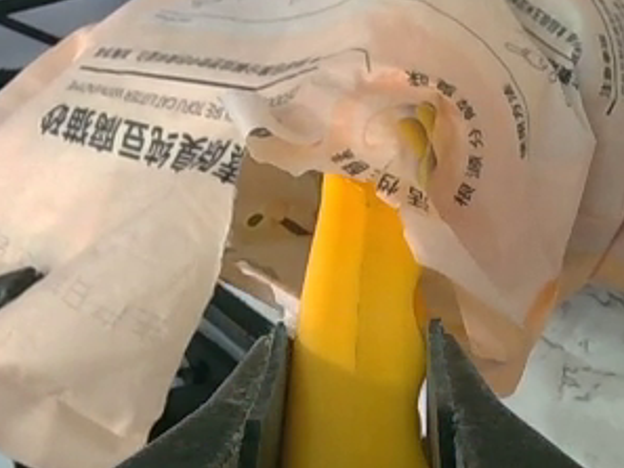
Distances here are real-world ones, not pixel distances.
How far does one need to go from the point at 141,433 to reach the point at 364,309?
3.94 inches

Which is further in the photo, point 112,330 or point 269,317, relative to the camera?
point 269,317

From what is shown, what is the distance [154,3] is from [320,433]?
20.0cm

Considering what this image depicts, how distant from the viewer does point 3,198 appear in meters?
0.27

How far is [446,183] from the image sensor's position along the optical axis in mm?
169

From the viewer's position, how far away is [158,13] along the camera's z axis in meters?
0.27

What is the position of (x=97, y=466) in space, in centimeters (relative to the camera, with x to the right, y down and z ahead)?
(-5.3, 5.8, 21.0)

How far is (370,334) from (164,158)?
0.354ft

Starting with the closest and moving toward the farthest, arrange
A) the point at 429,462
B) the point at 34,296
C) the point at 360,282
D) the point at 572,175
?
the point at 429,462 < the point at 360,282 < the point at 572,175 < the point at 34,296

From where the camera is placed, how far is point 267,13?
0.743ft

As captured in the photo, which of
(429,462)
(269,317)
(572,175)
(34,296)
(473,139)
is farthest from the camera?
(269,317)

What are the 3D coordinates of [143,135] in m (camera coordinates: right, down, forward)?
(-0.045, -0.027, 0.230)

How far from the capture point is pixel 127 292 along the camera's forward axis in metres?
0.21

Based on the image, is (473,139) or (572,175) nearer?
(473,139)

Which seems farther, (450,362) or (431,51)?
(431,51)

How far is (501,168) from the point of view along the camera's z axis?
0.584ft

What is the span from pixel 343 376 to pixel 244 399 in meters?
0.02

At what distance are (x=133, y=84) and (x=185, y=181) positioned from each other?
47 millimetres

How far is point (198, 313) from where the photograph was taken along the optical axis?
20.5 centimetres

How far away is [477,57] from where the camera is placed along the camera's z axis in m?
0.18

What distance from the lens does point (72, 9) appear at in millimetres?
694

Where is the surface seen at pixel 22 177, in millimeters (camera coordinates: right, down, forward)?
(-88, -17, 263)
